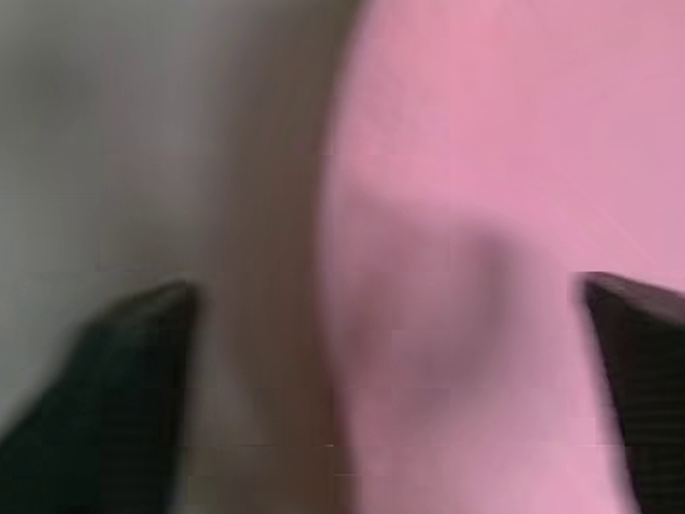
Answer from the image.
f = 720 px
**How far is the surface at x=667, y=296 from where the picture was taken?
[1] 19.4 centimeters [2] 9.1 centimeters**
2

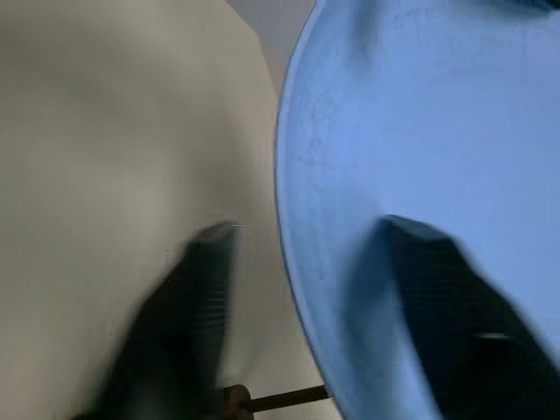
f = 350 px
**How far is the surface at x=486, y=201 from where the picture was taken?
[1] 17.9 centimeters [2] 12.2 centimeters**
2

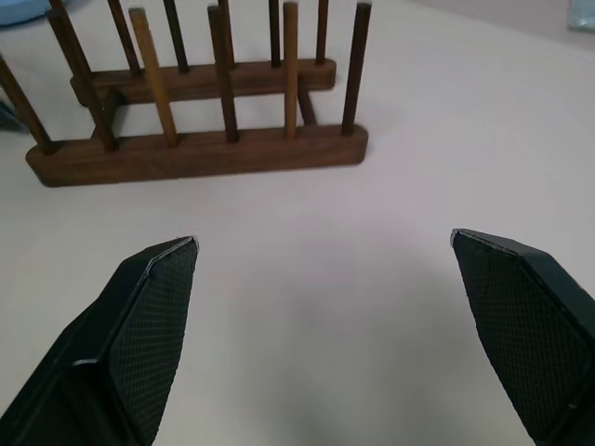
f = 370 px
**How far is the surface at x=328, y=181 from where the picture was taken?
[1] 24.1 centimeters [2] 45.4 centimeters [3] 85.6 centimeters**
1

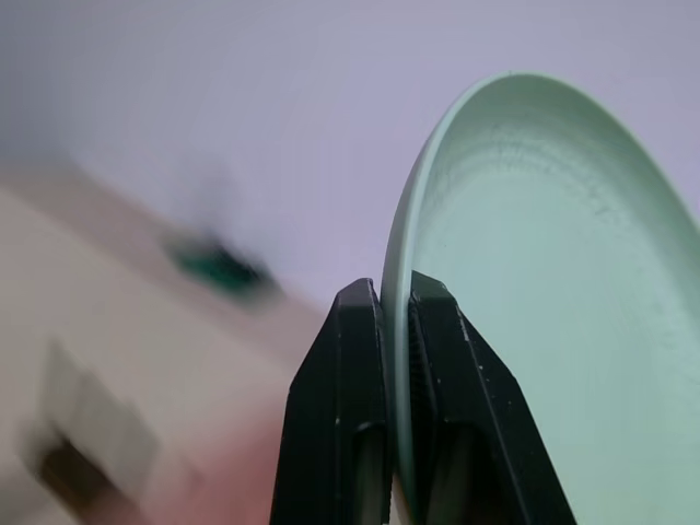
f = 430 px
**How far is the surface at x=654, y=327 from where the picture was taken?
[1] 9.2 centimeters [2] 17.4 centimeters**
2

